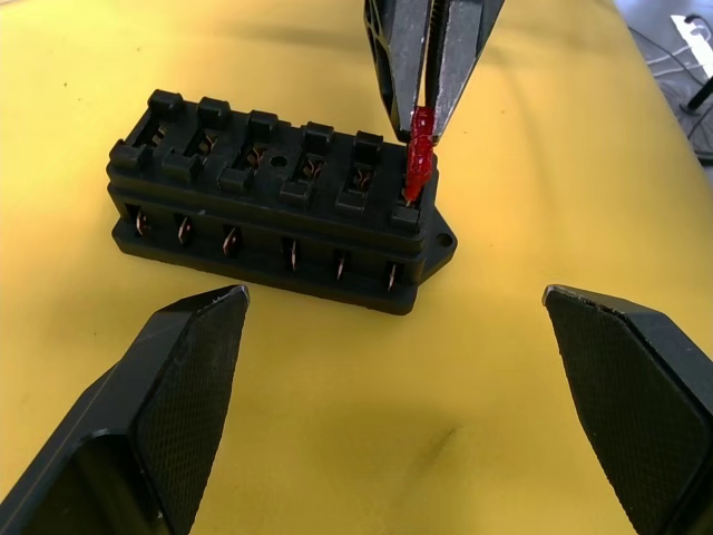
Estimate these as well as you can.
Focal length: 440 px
Is the separation between the red fuse seen at <420, 156> and the camera under 21 centimetres? Return a boolean. true
What's the distance from my viewpoint to pixel <302, 351>? 12.3 centimetres
Give an estimate of the distance between the red fuse seen at <420, 156> and pixel <319, 184>. 3.0 centimetres
Find which of pixel <319, 184> and pixel <680, 382> lies farther from the camera. pixel <319, 184>
Pixel <556, 334> — depth? 9.6 centimetres
How far is pixel <556, 334> from pixel <396, 451>? 4.9 centimetres
Distance of pixel <404, 494> from the lens? 10.5 centimetres
